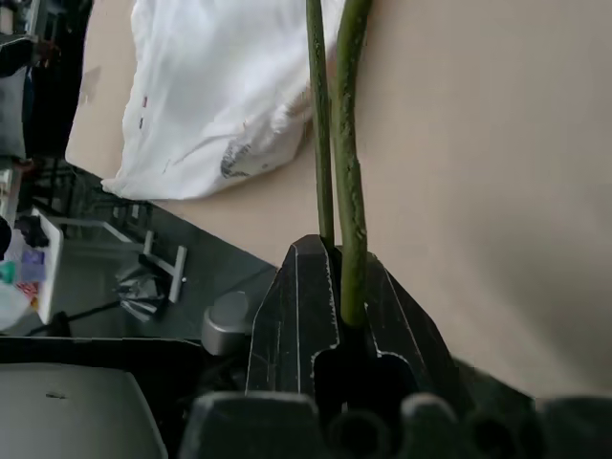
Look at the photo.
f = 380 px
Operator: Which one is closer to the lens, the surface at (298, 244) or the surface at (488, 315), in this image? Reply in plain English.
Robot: Looking at the surface at (298, 244) and the surface at (488, 315), the camera sits closer to the surface at (298, 244).
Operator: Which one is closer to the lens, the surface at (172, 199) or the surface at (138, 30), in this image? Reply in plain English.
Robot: Looking at the surface at (172, 199) and the surface at (138, 30), the camera sits closer to the surface at (172, 199).
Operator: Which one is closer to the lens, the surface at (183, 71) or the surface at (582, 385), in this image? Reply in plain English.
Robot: Looking at the surface at (183, 71) and the surface at (582, 385), the camera sits closer to the surface at (582, 385).
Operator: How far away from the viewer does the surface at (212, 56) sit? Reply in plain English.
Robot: The surface at (212, 56) appears at a camera distance of 28.0 cm.
